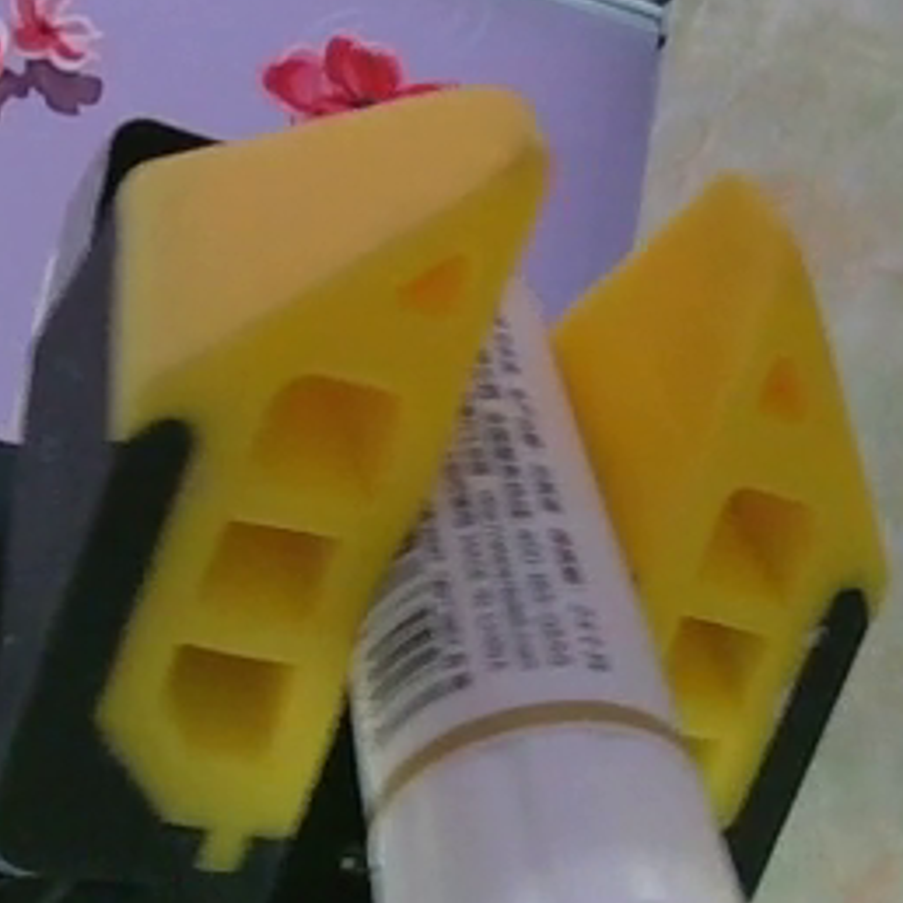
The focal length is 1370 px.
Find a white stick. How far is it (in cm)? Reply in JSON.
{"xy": [530, 708], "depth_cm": 9.6}
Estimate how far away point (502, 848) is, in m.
0.089
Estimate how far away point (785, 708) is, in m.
0.126
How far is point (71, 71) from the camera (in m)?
0.749
